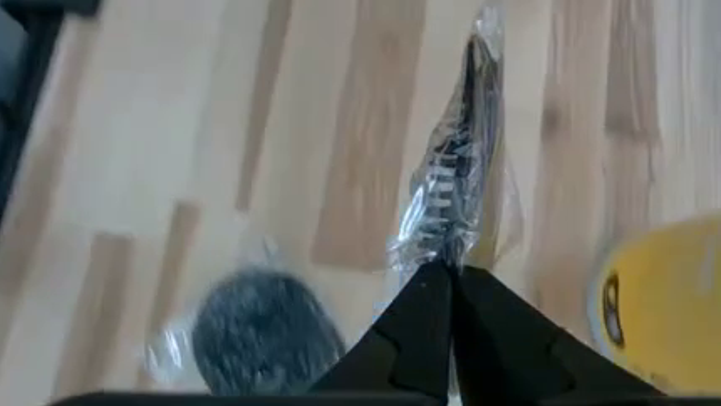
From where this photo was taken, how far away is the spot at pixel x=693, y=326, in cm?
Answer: 22.0 cm
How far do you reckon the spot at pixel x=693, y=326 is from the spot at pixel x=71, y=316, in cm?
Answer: 32.6 cm
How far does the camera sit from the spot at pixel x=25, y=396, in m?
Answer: 0.320 m
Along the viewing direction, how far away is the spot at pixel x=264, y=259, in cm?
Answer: 33.6 cm
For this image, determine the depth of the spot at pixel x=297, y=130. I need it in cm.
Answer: 35.1 cm
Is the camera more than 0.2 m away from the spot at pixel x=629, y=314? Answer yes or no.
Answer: yes
